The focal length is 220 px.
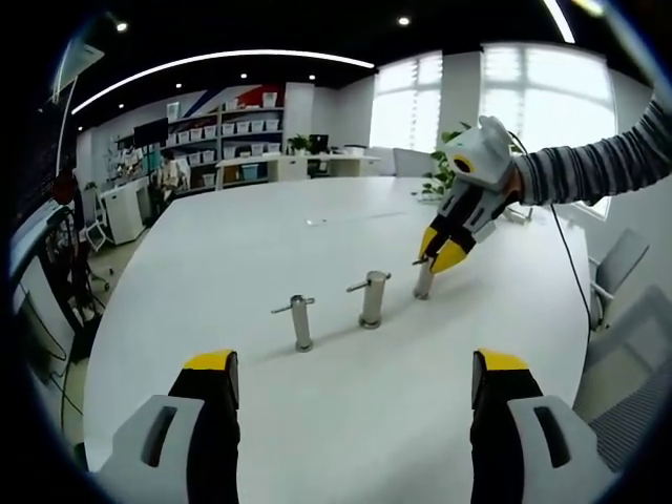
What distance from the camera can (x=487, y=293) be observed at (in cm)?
30.3

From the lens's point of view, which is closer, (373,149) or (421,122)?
(421,122)

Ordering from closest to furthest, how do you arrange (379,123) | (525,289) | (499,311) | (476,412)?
1. (476,412)
2. (499,311)
3. (525,289)
4. (379,123)

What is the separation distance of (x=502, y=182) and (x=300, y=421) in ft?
1.015

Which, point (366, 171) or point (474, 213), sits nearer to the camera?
point (474, 213)

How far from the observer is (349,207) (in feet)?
2.133

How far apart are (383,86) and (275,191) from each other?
13.651ft

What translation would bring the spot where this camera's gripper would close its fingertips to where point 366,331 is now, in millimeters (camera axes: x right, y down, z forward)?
(15, 23, 121)

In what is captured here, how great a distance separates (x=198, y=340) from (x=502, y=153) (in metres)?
0.390

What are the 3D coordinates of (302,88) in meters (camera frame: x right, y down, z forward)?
(-1.163, -4.158, 4.264)

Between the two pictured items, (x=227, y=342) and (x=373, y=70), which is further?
(x=373, y=70)

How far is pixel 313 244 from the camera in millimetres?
417

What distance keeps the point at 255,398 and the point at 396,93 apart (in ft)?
14.572

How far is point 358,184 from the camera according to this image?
100.4 cm

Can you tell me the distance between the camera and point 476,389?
0.079 m

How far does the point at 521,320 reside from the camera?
24.5 centimetres

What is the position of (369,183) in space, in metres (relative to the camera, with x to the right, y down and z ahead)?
(0.093, -0.359, 1.042)

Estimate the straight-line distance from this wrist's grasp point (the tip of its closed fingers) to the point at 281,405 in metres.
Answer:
0.096

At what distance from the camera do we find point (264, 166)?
4.170 meters

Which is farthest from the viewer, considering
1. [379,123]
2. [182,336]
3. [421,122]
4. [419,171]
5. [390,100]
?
[379,123]

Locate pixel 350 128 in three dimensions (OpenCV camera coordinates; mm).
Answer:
(4, -3013, 4617)

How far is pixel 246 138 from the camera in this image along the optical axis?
13.254 ft

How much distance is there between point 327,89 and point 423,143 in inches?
135.80

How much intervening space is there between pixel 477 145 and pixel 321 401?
290 mm

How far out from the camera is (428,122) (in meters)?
2.791

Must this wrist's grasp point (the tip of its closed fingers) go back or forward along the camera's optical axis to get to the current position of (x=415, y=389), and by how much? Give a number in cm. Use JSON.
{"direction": "forward", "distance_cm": 5.6}

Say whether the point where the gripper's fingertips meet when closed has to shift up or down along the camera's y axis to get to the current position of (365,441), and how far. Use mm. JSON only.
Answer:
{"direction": "down", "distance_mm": 83}
